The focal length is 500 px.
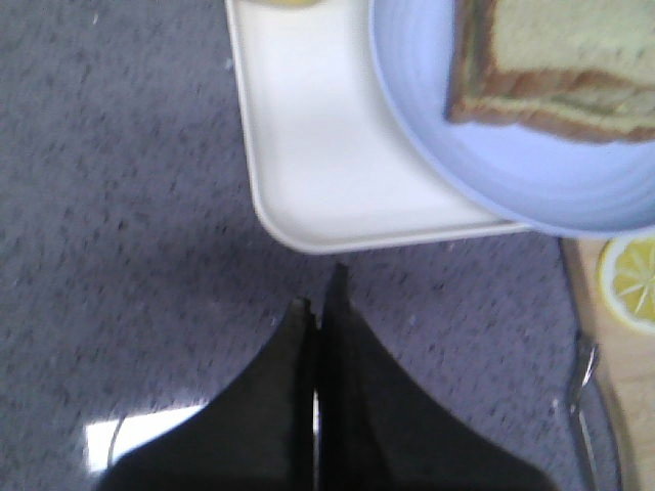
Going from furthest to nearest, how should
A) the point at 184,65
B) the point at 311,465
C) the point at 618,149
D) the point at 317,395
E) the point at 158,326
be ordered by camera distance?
the point at 618,149
the point at 184,65
the point at 158,326
the point at 317,395
the point at 311,465

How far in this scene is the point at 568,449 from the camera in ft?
0.886

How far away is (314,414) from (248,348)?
164 millimetres

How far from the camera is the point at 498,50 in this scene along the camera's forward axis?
230 mm

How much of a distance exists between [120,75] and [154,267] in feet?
0.346

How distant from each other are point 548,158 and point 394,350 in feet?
0.471

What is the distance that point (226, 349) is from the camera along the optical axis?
25.4cm

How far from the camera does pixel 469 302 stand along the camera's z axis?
0.905ft

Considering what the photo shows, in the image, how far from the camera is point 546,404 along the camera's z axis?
0.895 ft

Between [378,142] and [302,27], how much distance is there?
80 millimetres

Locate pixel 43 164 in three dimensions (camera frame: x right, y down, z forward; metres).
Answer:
(-0.146, -0.030, 0.259)

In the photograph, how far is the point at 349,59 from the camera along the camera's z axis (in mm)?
289

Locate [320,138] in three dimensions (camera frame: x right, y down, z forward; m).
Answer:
(-0.004, -0.047, 0.279)

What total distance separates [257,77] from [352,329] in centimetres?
21.0

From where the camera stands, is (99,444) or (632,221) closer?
(99,444)

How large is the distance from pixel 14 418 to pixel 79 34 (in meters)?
0.198

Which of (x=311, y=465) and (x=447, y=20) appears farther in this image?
(x=447, y=20)

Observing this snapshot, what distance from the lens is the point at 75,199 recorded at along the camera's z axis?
0.259 metres

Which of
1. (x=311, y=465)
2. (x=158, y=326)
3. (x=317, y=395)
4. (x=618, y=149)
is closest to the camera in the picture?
(x=311, y=465)

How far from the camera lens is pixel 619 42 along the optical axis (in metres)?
0.234

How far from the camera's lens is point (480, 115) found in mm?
269

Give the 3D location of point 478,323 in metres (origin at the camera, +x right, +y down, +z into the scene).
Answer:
(0.082, 0.055, 0.275)

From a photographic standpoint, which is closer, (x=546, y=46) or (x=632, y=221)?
(x=546, y=46)
